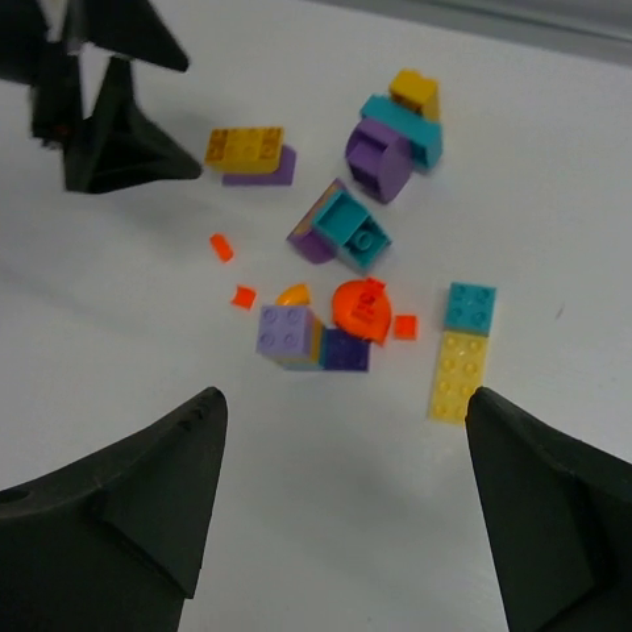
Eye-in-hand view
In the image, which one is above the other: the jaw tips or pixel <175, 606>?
the jaw tips
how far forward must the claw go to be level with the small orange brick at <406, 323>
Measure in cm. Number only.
16.7
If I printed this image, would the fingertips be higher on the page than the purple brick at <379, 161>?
no
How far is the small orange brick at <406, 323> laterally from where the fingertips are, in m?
right 0.042
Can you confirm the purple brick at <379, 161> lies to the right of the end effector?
yes
